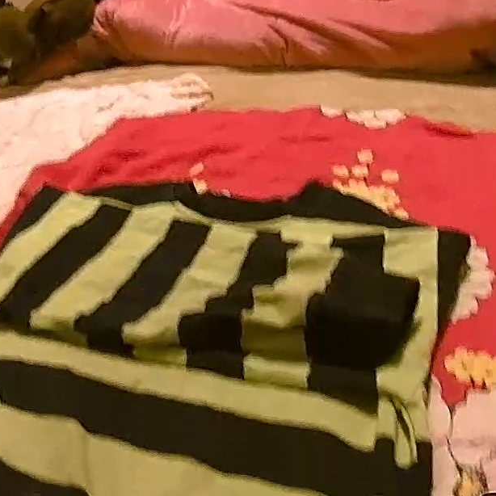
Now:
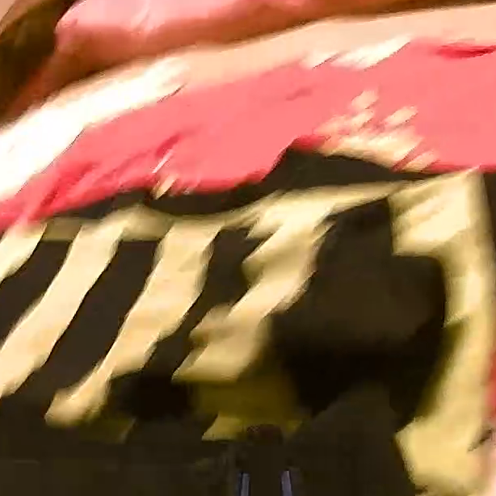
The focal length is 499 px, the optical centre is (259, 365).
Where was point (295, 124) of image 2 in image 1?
[312, 163]
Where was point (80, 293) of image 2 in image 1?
[140, 253]
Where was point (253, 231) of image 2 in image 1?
[283, 237]
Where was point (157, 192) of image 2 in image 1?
[199, 190]
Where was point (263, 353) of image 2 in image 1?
[301, 313]
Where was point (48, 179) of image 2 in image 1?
[97, 155]
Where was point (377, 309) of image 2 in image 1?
[373, 299]
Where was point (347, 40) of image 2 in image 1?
[354, 95]
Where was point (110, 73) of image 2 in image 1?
[133, 67]
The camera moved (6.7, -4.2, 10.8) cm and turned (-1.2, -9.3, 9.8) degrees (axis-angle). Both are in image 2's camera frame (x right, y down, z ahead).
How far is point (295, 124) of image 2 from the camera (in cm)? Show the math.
Match in image 1: (312, 163)
Lens distortion: too large to triangulate
Depth by eye ≈ 36.8 cm
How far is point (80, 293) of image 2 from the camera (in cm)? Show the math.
Match in image 1: (140, 253)
Lens distortion: too large to triangulate
Depth by eye ≈ 30.6 cm
